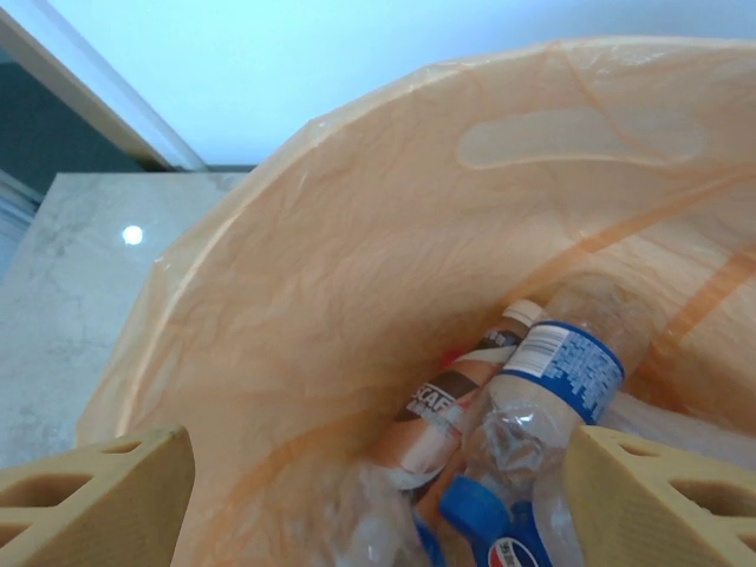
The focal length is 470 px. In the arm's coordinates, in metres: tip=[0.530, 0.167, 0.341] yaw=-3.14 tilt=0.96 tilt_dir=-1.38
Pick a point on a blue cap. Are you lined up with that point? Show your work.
Blue cap: at (474, 508)
Going straight down, the gripper lands at: (462, 487)
Error right in the image ≈ 0.005 m
Error up in the image ≈ -0.009 m
Image right, in the arm's axes = (cos(yaw), sin(yaw)) = (cos(-3.14), sin(-3.14)) = (-1.000, -0.002)
Image up, in the arm's axes = (-sin(yaw), cos(yaw)) = (0.002, -1.000)
Move = error right × image right + error up × image up = 0.005 × (-1.000, -0.002) + (-0.009) × (0.002, -1.000) = (-0.005, 0.009) m
Goal = tip + move = (0.530, 0.167) + (-0.005, 0.009) = (0.525, 0.176) m
Length of the move = √((-0.005)² + 0.009²) = 0.010 m
Lined up (within 0.02 m)? 0.010 < 0.02, so yes
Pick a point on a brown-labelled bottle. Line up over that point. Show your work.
Brown-labelled bottle: at (455, 402)
Going straight down, the gripper lands at: (462, 487)
Error right in the image ≈ -0.005 m
Error up in the image ≈ 0.048 m
Image right, in the arm's axes = (cos(yaw), sin(yaw)) = (cos(-3.14), sin(-3.14)) = (-1.000, -0.002)
Image up, in the arm's axes = (-sin(yaw), cos(yaw)) = (0.002, -1.000)
Move = error right × image right + error up × image up = -0.005 × (-1.000, -0.002) + 0.048 × (0.002, -1.000) = (0.005, -0.048) m
Goal = tip + move = (0.530, 0.167) + (0.005, -0.048) = (0.535, 0.119) m
Length of the move = √(0.005² + (-0.048)²) = 0.048 m
Lined up to begin with (within 0.02 m)? 0.048 ≥ 0.02, so no
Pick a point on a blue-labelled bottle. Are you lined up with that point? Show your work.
Blue-labelled bottle: at (555, 379)
Going straight down, the gripper lands at: (462, 487)
Error right in the image ≈ 0.050 m
Error up in the image ≈ 0.048 m
Image right, in the arm's axes = (cos(yaw), sin(yaw)) = (cos(-3.14), sin(-3.14)) = (-1.000, -0.002)
Image up, in the arm's axes = (-sin(yaw), cos(yaw)) = (0.002, -1.000)
Move = error right × image right + error up × image up = 0.050 × (-1.000, -0.002) + 0.048 × (0.002, -1.000) = (-0.050, -0.048) m
Goal = tip + move = (0.530, 0.167) + (-0.050, -0.048) = (0.480, 0.119) m
Length of the move = √((-0.050)² + (-0.048)²) = 0.069 m
Lined up (within 0.02 m)? 0.069 ≥ 0.02, so no
